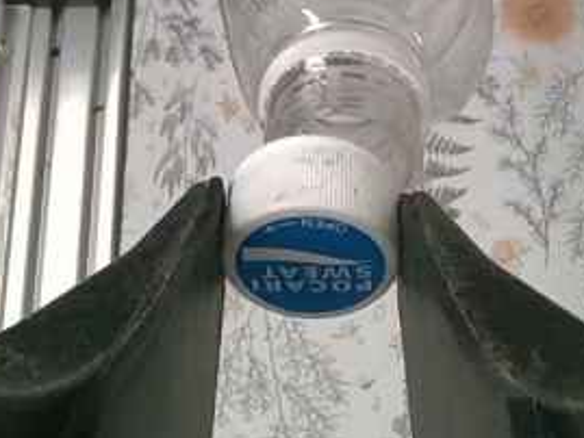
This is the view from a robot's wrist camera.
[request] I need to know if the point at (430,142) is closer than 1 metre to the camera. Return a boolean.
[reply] True
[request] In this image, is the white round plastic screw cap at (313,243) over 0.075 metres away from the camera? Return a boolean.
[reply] True
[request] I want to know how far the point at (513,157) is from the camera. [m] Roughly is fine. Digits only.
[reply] 0.50
